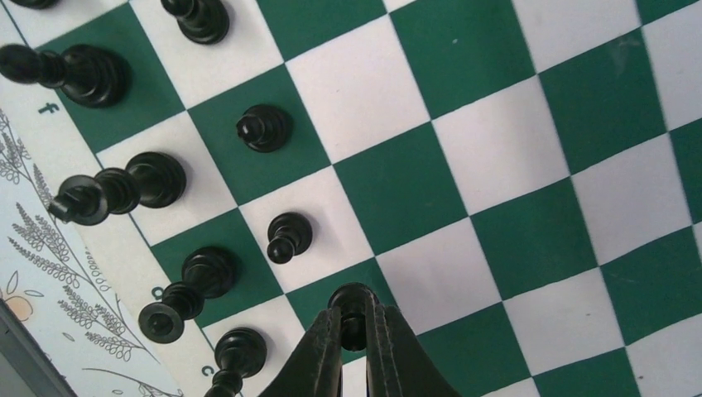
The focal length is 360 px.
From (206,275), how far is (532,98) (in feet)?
0.411

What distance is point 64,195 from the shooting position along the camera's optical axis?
0.082 meters

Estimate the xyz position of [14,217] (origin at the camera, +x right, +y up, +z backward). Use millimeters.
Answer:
(-123, -6, -129)

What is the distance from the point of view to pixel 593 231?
5.07 inches

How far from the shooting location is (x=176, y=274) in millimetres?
132

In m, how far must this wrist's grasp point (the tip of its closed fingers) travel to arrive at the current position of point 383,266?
0.039

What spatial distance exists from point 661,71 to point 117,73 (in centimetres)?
17.9

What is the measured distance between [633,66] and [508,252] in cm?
7.4

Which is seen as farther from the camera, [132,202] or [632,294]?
[632,294]

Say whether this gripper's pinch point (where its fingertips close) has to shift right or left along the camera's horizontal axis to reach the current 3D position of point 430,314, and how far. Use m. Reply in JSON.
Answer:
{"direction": "right", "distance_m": 0.028}

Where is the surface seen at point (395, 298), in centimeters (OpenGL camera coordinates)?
(1.6, -3.7, -13.5)

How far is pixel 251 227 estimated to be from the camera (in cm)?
12.8

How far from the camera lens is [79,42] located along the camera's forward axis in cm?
11.5

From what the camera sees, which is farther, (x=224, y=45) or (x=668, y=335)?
(x=668, y=335)

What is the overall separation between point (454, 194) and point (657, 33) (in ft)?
0.273

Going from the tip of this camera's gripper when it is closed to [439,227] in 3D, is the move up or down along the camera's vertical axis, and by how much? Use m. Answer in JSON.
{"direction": "up", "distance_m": 0.025}

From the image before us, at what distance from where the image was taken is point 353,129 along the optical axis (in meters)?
0.121

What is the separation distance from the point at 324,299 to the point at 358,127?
0.214 feet

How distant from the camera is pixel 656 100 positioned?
0.119 metres

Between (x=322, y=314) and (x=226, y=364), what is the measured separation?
65 mm

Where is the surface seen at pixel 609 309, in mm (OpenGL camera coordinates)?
(99, -42, -136)

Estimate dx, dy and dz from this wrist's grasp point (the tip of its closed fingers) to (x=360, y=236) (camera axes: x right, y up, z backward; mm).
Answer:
(1, 21, -34)

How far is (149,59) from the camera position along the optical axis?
11.6cm

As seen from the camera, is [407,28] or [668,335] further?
[668,335]

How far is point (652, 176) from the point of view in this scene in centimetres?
12.5
